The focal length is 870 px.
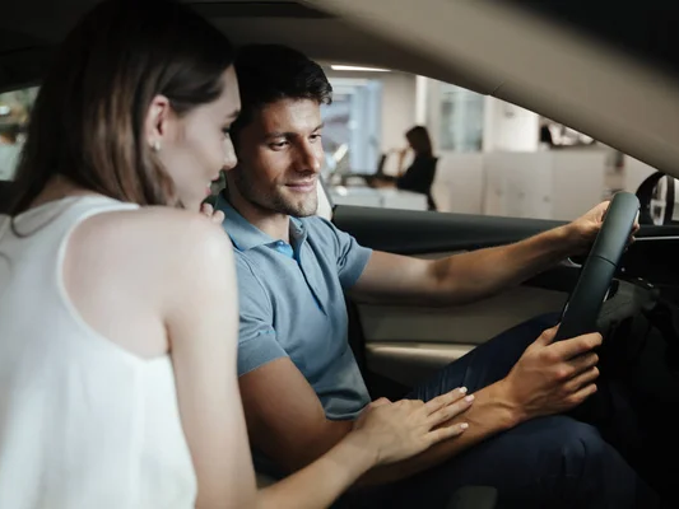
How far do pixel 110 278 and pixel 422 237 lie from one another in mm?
1434

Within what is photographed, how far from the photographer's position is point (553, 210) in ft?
14.0

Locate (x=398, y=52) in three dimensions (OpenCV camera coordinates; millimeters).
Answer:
(81, -281, 1209)

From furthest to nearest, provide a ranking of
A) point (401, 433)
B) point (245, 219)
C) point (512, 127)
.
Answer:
point (512, 127) → point (245, 219) → point (401, 433)

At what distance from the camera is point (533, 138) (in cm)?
440

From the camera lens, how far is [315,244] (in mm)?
1572

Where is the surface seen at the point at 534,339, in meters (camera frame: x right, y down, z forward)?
(0.32, 0.14, 1.41)

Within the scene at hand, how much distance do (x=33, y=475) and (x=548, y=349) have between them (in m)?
0.68

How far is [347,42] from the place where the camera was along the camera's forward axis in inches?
57.1

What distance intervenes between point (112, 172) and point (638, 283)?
0.90 m

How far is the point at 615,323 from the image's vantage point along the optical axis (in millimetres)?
1320

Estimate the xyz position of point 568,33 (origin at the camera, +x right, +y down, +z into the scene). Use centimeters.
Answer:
(23, -22, 89)

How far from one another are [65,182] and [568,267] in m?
1.24

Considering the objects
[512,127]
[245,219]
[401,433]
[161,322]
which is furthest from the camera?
[512,127]

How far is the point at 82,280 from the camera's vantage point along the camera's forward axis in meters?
0.77

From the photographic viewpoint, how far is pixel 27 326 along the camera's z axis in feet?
2.57

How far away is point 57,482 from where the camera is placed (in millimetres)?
796

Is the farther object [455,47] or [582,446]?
[582,446]

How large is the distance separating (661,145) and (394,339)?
1.11 meters

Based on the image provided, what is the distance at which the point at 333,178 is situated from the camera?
7.38 meters

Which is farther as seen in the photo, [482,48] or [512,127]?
[512,127]

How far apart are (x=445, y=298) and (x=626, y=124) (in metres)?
0.85
